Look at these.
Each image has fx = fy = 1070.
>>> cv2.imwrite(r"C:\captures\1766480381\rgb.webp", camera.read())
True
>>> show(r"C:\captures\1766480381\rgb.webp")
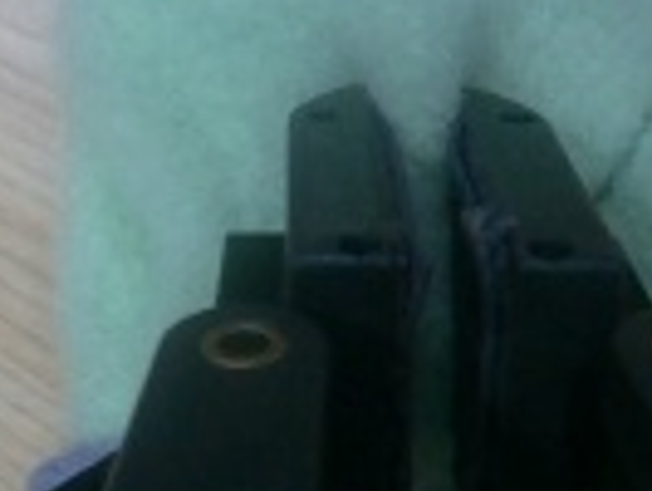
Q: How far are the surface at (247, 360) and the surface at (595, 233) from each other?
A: 1 inch
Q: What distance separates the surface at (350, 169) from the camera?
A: 3 inches
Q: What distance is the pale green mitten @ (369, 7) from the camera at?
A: 4 inches
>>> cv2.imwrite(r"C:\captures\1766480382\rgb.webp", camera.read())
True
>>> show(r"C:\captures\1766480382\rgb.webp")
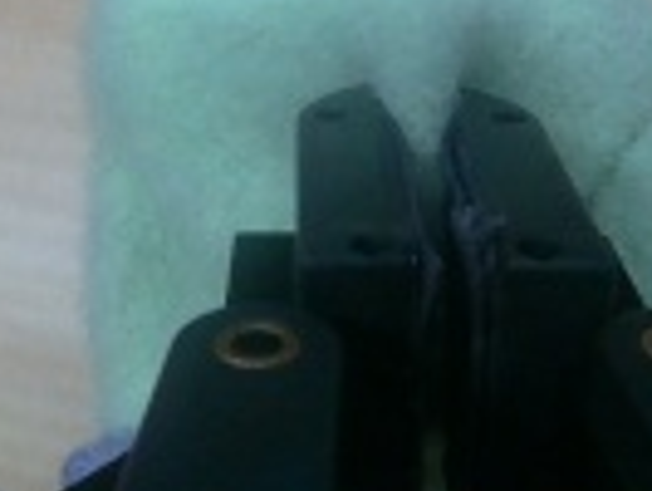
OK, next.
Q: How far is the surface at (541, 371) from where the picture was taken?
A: 3 inches
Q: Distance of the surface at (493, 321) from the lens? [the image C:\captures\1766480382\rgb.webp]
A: 3 inches
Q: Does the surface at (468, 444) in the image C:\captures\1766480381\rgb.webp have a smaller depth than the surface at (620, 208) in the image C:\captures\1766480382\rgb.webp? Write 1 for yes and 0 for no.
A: 1
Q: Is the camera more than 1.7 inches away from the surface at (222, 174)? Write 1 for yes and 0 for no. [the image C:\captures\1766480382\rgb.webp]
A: 1
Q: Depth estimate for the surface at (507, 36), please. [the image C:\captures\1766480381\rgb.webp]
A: 4 inches
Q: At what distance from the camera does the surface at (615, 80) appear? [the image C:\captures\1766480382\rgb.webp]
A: 5 inches
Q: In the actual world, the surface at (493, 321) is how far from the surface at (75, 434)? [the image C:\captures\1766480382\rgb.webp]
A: 5 inches
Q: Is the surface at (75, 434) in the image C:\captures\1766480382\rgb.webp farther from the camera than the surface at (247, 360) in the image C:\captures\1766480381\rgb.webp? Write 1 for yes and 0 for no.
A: 1
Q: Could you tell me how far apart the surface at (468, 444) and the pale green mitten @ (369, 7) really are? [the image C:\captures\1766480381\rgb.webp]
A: 2 inches
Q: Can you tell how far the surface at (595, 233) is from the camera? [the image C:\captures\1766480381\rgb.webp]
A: 3 inches
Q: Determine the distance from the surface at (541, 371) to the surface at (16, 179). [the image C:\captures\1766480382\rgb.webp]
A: 6 inches
